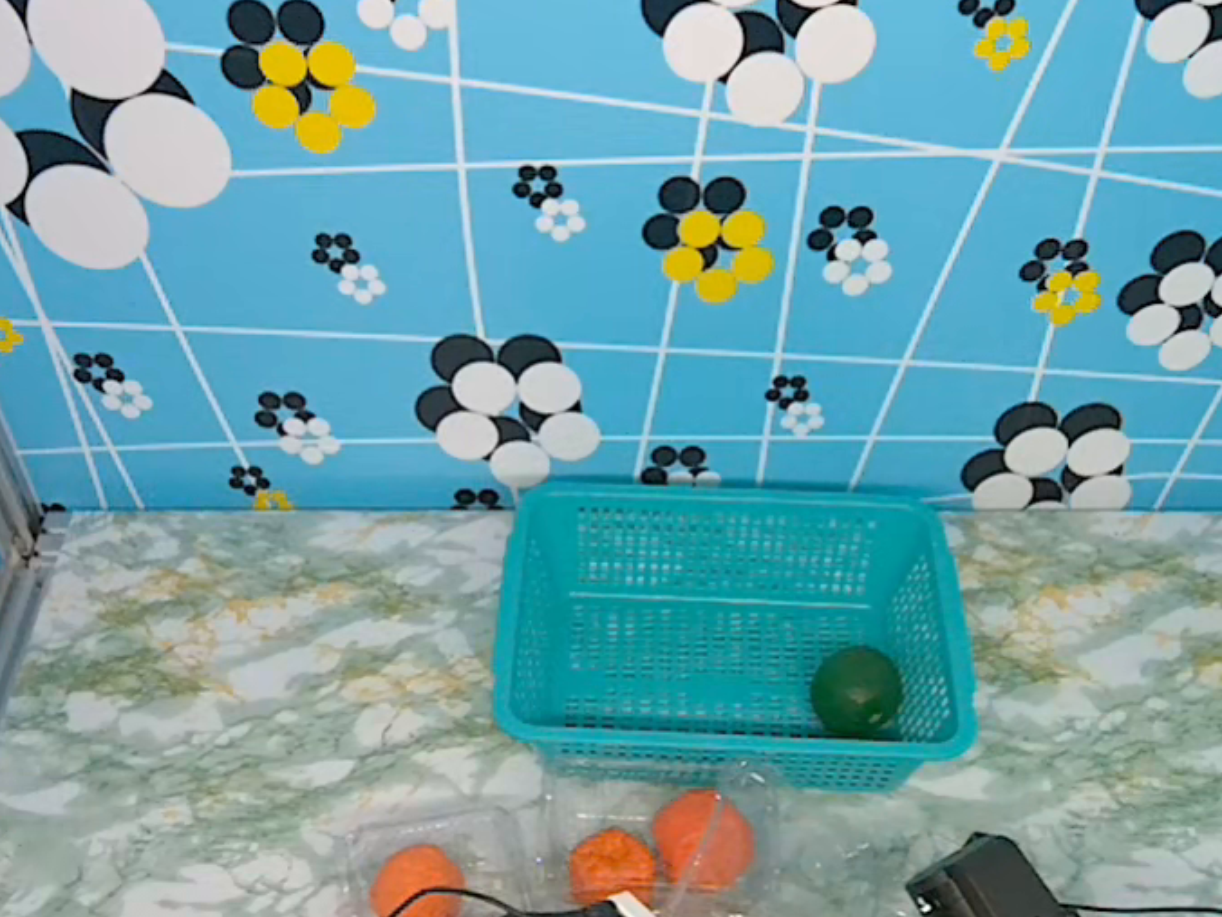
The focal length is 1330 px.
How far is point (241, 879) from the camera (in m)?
1.00
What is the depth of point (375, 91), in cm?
95.5
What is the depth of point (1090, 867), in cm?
100.6
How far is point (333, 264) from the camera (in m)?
1.07
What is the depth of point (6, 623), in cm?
121.2
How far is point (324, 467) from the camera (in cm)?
122.6
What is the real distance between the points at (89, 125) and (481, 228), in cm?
29.5
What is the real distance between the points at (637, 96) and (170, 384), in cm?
47.2
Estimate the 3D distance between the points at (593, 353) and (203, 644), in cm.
41.8
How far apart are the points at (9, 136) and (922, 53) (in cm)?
66.0
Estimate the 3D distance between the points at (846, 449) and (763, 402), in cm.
10.2
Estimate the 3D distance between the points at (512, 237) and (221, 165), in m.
0.23
